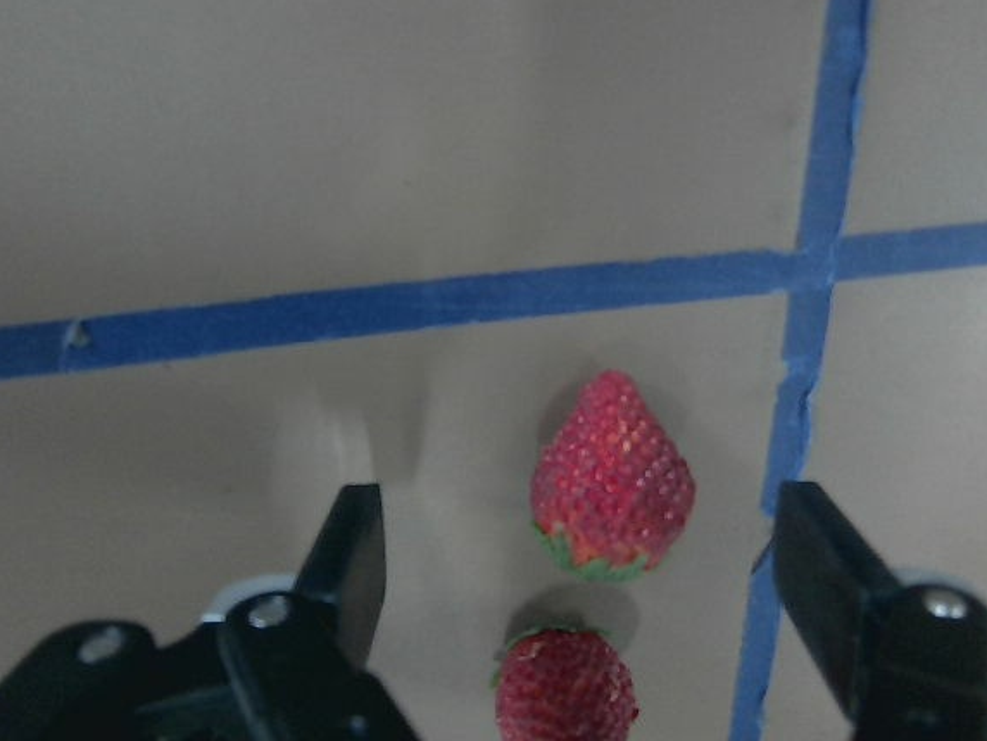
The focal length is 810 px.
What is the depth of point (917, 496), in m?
0.196
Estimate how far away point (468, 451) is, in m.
0.163
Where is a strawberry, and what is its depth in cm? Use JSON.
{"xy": [613, 486], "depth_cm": 14.6}
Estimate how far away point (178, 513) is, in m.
0.155
